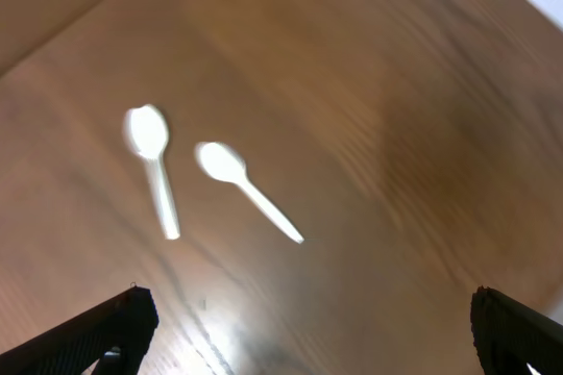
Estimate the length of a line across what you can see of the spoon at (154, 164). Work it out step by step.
Actual size ≈ 17.6 cm
Edges: (140, 107), (173, 238)
Apparent size = sqrt((173 - 140)^2 + (238 - 107)^2) = 135 px
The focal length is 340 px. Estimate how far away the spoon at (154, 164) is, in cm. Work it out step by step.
Depth = focal length * actual size / apparent size = 340 * 17.6 / 135 = 44.3 cm
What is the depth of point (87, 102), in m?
0.440
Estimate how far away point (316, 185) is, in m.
0.417
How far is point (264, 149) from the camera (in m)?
0.426
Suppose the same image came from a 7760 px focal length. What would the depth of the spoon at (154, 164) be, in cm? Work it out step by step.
Depth = focal length * actual size / apparent size = 7760 * 17.6 / 135 = 1011.7 cm
